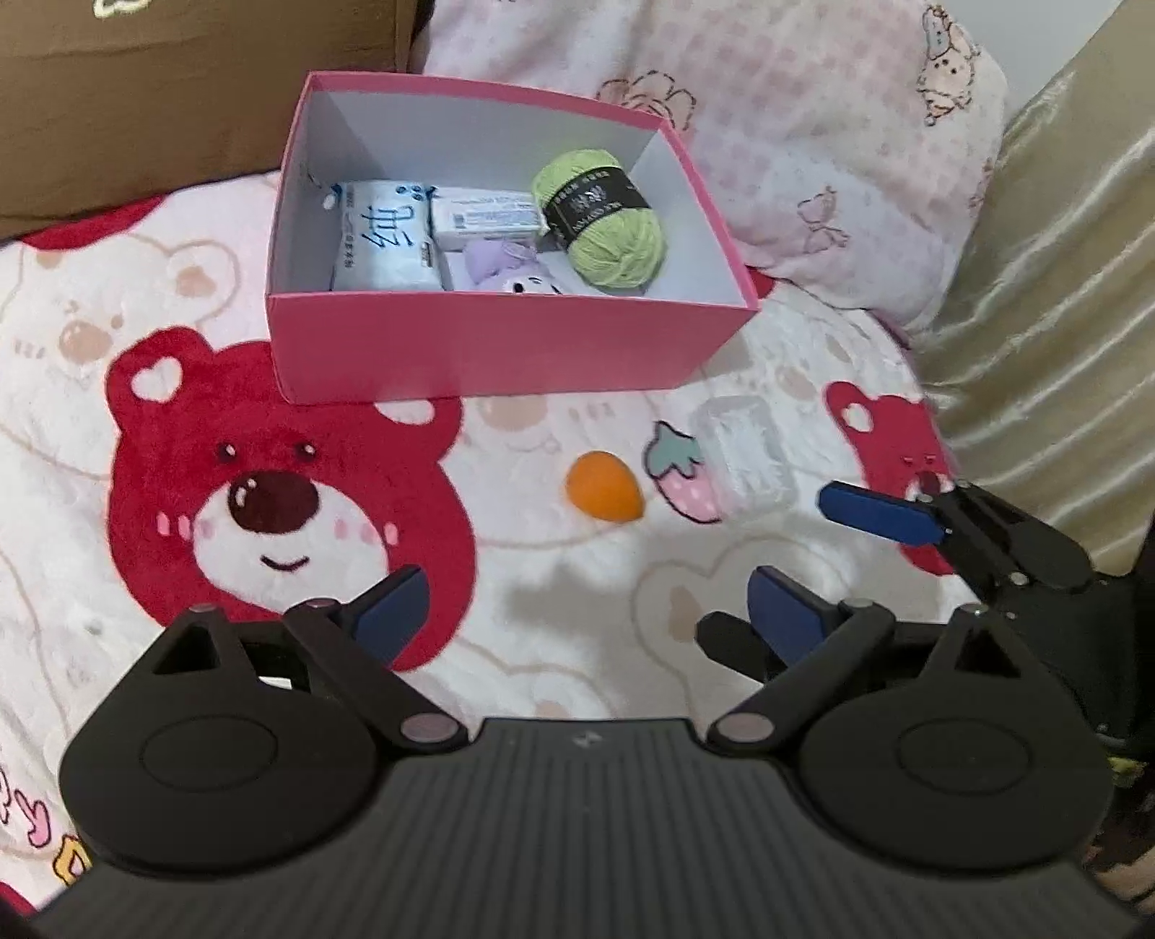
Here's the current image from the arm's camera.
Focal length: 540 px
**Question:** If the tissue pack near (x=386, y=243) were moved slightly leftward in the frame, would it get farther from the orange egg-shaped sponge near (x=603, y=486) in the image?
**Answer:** yes

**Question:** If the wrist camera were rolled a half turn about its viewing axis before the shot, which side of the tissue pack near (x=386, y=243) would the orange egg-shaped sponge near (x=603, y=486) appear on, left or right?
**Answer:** left

